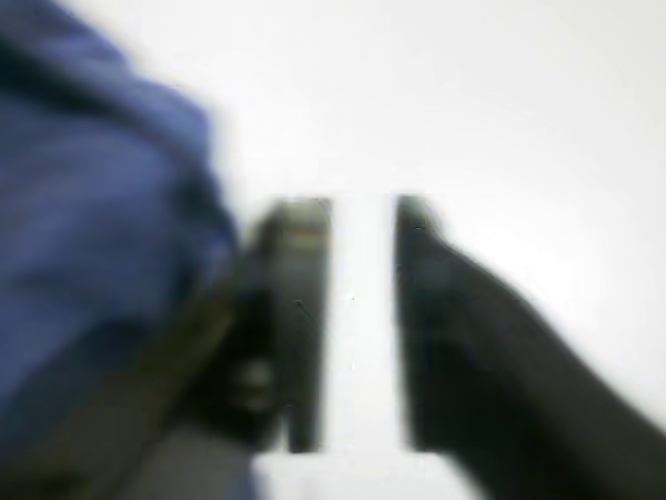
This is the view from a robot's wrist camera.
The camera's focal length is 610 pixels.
What distance separates pixel (638, 259) from pixel (577, 75) in mm? No need to be exact. Tell me briefly.

roughly 91 mm

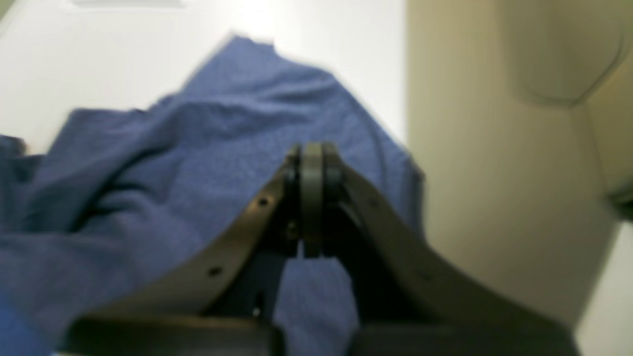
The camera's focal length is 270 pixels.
What distance separates pixel (573, 209) from the shirt at (198, 148) in mm? No need to be exact. Tell me briefly.

roughly 382 mm

